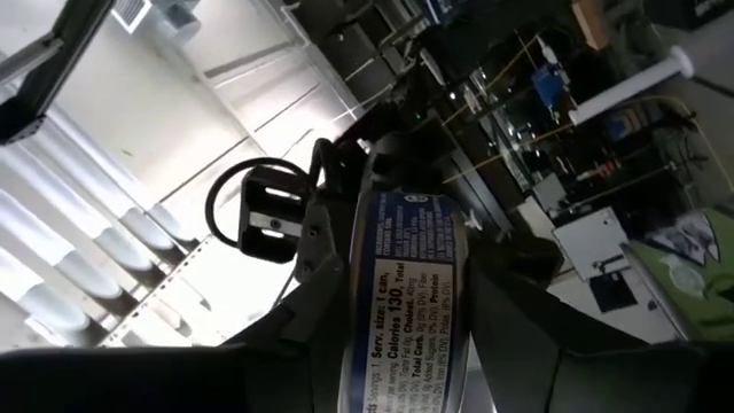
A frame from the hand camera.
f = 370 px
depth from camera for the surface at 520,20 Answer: Approximately 20.4 in.
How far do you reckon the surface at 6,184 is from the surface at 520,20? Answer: Approximately 112.3 in.
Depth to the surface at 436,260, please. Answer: Approximately 4.0 in.
